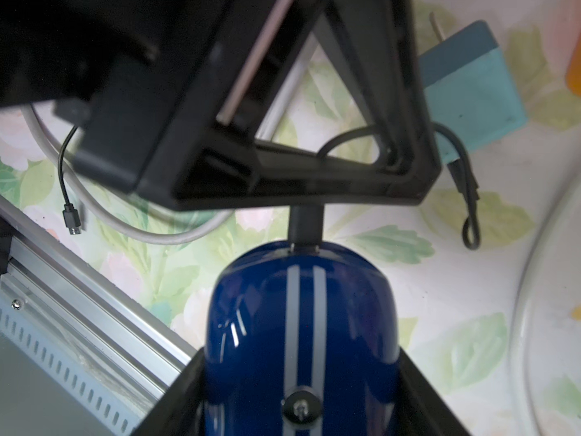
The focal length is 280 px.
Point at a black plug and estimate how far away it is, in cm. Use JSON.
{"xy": [72, 218], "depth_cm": 22.2}
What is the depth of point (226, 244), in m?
0.195
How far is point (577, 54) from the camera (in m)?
0.120
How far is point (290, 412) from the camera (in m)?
0.064
